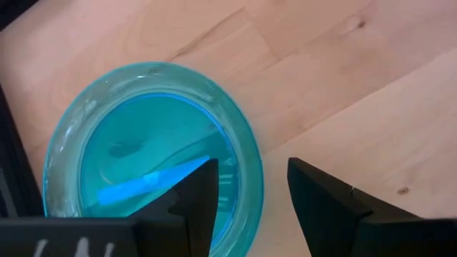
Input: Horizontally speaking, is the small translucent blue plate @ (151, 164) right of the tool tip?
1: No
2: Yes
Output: 1
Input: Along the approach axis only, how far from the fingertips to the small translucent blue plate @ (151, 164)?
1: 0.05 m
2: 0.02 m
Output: 1
